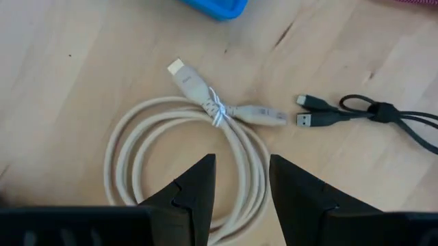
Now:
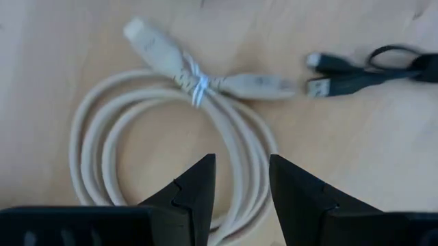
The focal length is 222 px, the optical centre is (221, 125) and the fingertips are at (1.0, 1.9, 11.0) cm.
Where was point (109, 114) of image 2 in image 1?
[144, 128]
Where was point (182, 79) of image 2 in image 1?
[208, 106]
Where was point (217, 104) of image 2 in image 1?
[231, 126]
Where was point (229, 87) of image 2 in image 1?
[240, 114]
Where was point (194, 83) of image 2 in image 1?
[217, 109]
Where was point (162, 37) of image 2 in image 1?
[196, 75]
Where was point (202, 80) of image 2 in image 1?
[222, 107]
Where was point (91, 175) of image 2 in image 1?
[122, 177]
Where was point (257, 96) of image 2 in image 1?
[260, 122]
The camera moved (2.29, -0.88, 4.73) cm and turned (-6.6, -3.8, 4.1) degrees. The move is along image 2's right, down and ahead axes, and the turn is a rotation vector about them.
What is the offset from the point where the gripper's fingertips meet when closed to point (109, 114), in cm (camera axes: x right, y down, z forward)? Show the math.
In image 1: (144, 128)
Lens distortion: small
Without the rotation = (144, 128) rotated by (6.6, 3.8, -4.1) degrees = (159, 107)
Parallax in x = 159 − 109 = 50 px
Pixels from centre = 159 − 221 = -62 px
Depth = (focal length × move right − pixels from centre × move ahead) / parallax = (222 × 2.29 − (-62) × 4.73) / 50 = (508.38 − (-293.26)) / 50 = 801.64 / 50 = 16.0 cm
Right of the camera = (x − centre x) × depth / focal length = (109 − 221) × 16.0 / 222 = -8.1 cm
Down from the camera = (y − centre y) × depth / focal length = (114 − 125) × 16.0 / 222 = -0.8 cm
From the fingertips = (right, down, depth) − fingertips = (-8.1, -0.8, 16.0) − (1.0, 1.9, 11.0) = (-9.1, -2.7, 5.0) cm
Between the fingers? no
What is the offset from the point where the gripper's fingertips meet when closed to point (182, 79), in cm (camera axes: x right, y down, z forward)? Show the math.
In image 1: (208, 106)
Lens distortion: small
Without the rotation = (208, 106) rotated by (6.6, 3.8, -4.1) degrees = (220, 80)
Parallax in x = 220 − 182 = 38 px
Pixels from centre = 220 − 221 = -1 px
Depth = (focal length × move right − pixels from centre × move ahead) / parallax = (222 × 2.29 − (-1) × 4.73) / 38 = (508.38 − (-4.73)) / 38 = 513.11 / 38 = 13.5 cm
Right of the camera = (x − centre x) × depth / focal length = (182 − 221) × 13.5 / 222 = -2.4 cm
Down from the camera = (y − centre y) × depth / focal length = (79 − 125) × 13.5 / 222 = -2.8 cm
From the fingertips = (right, down, depth) − fingertips = (-2.4, -2.8, 13.5) − (1.0, 1.9, 11.0) = (-3.4, -4.7, 2.5) cm
Between the fingers? no
